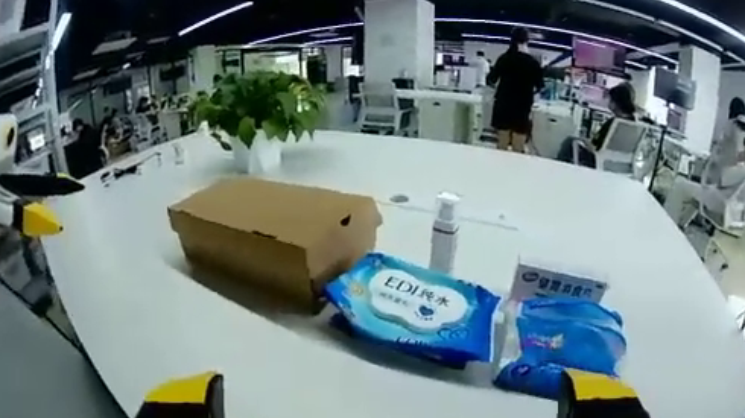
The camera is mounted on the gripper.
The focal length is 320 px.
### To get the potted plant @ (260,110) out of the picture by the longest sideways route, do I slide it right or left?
right

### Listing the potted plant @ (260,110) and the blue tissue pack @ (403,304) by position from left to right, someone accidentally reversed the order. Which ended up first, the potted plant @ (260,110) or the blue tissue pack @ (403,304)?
the blue tissue pack

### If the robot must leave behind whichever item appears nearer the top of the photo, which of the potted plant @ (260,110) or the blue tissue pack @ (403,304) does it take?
the blue tissue pack

